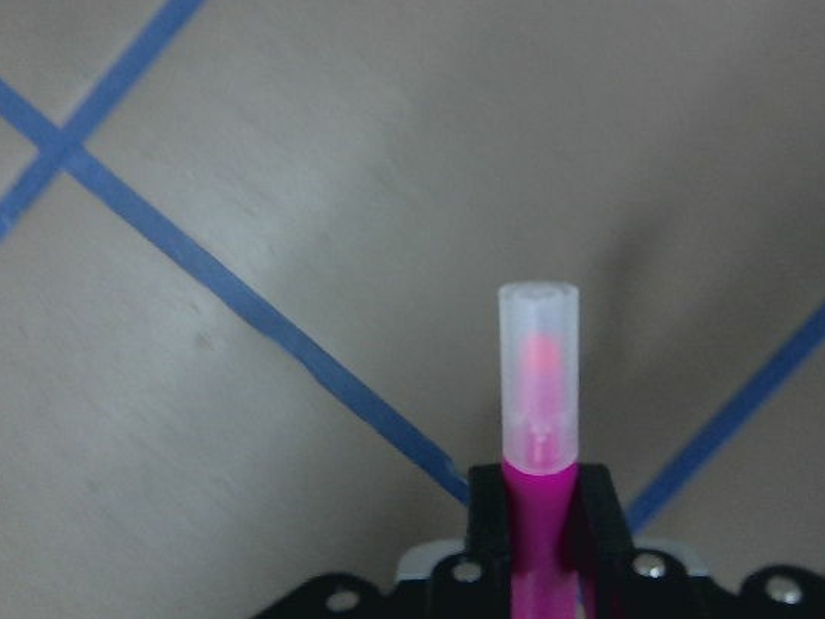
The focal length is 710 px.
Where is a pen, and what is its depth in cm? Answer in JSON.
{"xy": [537, 310], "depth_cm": 13.8}
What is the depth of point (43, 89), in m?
0.24
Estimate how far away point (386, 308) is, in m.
0.25
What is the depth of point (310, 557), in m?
0.25
